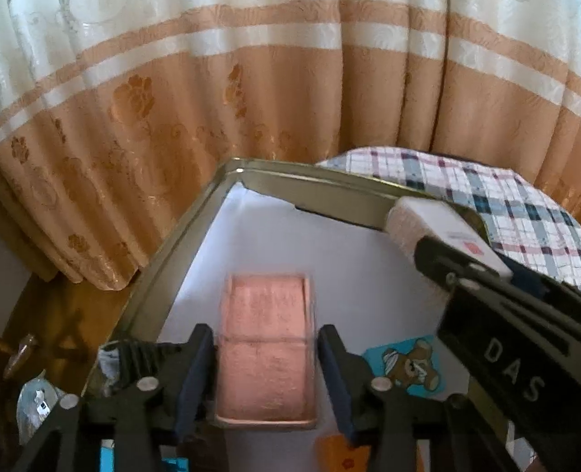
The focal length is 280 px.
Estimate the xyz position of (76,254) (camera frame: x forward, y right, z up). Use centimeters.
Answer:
(67.1, -66.1, -4.3)

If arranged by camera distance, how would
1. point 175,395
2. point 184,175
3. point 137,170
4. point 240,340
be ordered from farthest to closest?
point 184,175, point 137,170, point 240,340, point 175,395

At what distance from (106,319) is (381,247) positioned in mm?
947

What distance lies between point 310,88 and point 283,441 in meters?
0.365

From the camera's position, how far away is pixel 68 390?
23.27 inches

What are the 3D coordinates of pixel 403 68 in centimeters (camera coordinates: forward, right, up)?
(27.9, 14.5, 21.0)

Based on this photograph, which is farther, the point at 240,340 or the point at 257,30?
the point at 257,30

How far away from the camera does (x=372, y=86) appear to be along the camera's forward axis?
310 mm

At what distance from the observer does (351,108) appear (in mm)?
343

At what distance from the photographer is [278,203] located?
21.5 cm

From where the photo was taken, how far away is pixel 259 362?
10.0 cm

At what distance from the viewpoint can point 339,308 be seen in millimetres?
169

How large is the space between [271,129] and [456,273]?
38.4 cm

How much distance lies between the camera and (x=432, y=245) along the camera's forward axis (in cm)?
12.0

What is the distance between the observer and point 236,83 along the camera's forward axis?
312mm

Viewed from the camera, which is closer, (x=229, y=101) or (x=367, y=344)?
(x=367, y=344)

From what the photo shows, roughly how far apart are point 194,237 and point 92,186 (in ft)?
1.550

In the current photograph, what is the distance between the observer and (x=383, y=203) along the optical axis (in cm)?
19.7

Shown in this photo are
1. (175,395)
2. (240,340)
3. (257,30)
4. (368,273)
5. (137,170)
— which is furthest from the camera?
(137,170)

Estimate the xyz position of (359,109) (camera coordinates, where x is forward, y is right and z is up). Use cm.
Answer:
(34.0, 9.6, 17.1)

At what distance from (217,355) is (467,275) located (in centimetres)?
10.3

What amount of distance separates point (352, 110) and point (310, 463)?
1.250ft

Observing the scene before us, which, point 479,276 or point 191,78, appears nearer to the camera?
point 479,276
